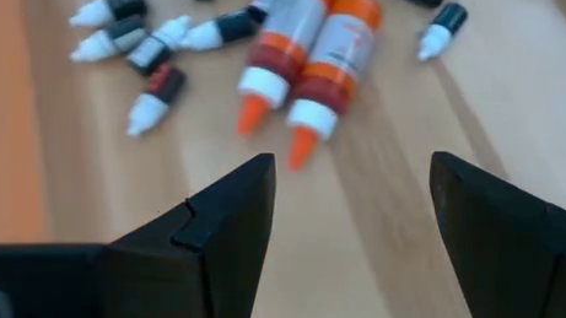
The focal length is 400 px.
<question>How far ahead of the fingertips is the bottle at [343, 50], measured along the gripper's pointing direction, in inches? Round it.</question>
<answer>6 in</answer>
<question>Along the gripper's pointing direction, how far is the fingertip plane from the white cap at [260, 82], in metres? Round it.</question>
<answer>0.13 m</answer>
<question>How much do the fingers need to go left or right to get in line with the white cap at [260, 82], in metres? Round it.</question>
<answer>Left by 0.04 m</answer>
